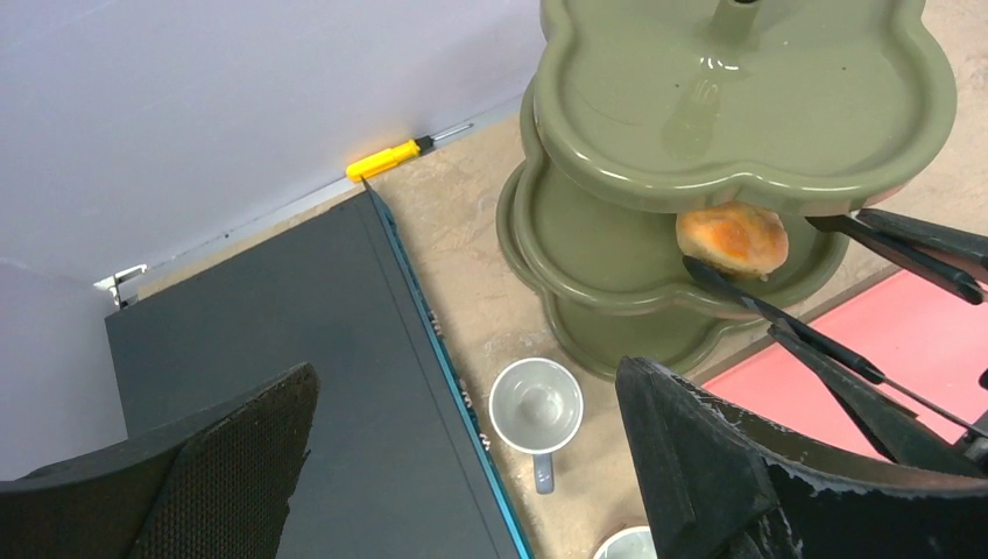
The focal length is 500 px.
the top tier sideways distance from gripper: right: 13.4 centimetres
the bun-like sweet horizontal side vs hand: right
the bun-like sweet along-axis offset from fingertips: 13.4 centimetres
